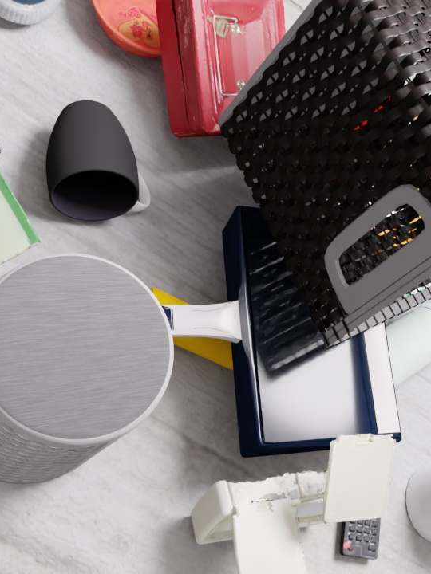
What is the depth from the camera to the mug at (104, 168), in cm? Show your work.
Edge pixels: (94, 101), (94, 222)
True span across the view ≈ 12.1 cm
Span in the image = 222 - 101 = 121 px
Focal length ≈ 730 px
Distance = focal length · true span / span in the image = 730 · 12.1 / 121 = 73.0 cm
